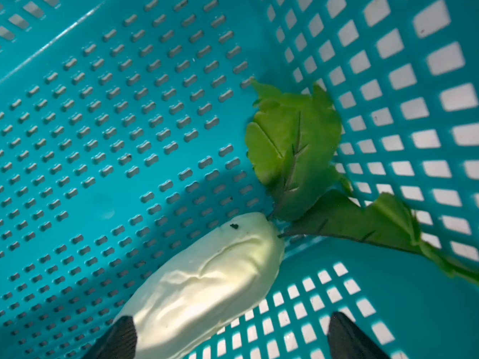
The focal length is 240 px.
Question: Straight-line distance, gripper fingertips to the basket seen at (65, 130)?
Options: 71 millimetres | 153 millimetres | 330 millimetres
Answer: 153 millimetres

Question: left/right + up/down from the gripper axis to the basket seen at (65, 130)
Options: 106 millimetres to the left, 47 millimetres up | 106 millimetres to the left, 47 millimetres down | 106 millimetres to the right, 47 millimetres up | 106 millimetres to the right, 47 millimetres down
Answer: 106 millimetres to the left, 47 millimetres up

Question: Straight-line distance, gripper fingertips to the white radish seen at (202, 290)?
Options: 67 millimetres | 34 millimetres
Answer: 34 millimetres

